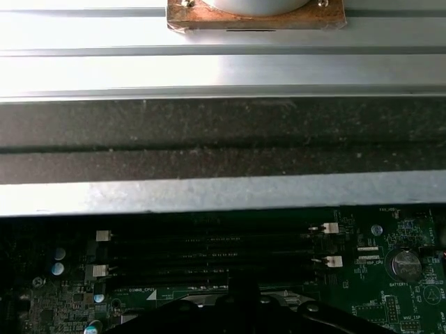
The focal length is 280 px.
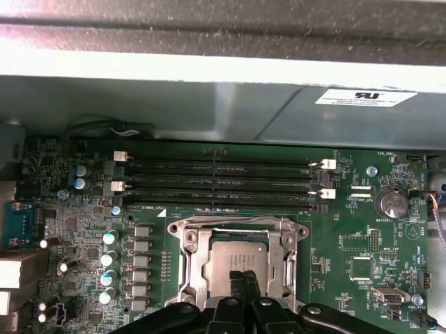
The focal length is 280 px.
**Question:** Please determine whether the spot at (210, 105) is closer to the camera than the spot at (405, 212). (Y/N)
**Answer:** Y

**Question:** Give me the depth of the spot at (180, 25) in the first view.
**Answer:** The distance between the lens and the spot at (180, 25) in the first view is 23.8 centimetres.

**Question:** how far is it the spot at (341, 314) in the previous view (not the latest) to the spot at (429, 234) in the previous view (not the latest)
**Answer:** The 3D distance between the spot at (341, 314) in the previous view (not the latest) and the spot at (429, 234) in the previous view (not the latest) comes to 14.5 centimetres.

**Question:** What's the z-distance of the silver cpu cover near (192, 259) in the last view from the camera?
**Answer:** The distance between the lens and the silver cpu cover near (192, 259) in the last view is 19.4 centimetres.

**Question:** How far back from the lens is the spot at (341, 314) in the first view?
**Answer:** The spot at (341, 314) in the first view lies at roughly 9.5 centimetres from the camera.

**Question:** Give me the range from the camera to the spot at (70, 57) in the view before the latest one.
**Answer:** From where the picture was taken, the spot at (70, 57) in the view before the latest one is about 23.4 centimetres away.

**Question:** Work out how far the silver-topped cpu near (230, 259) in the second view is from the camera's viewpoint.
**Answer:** The scene depth at the silver-topped cpu near (230, 259) in the second view is 19.3 centimetres.

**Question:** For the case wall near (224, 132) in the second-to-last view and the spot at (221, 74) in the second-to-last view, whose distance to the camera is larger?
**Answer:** Of the pair the case wall near (224, 132) in the second-to-last view and the spot at (221, 74) in the second-to-last view, the one farther out is the spot at (221, 74) in the second-to-last view.

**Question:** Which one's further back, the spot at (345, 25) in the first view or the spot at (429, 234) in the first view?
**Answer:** Comparing how far the spot at (345, 25) in the first view and the spot at (429, 234) in the first view are from the camera, the farther is the spot at (345, 25) in the first view.

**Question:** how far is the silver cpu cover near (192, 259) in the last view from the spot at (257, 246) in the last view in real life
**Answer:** Measured point to point, the spot at (257, 246) in the last view and the silver cpu cover near (192, 259) in the last view are 4.7 centimetres apart.

